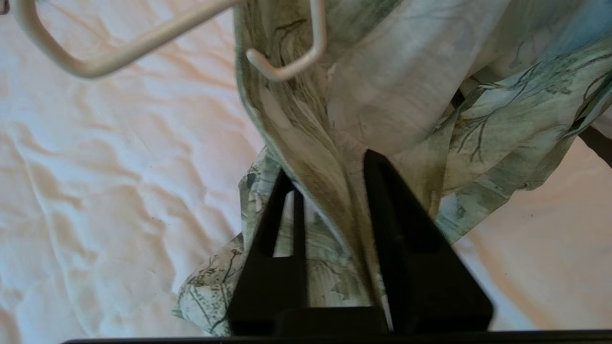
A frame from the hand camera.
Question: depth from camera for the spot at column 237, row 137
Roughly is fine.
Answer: 35 cm

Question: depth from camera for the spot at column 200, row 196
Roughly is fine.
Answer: 32 cm

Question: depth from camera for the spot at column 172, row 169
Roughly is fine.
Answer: 33 cm

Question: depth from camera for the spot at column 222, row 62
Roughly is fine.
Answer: 40 cm

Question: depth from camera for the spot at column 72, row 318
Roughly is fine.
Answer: 26 cm

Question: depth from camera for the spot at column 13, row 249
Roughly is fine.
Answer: 28 cm

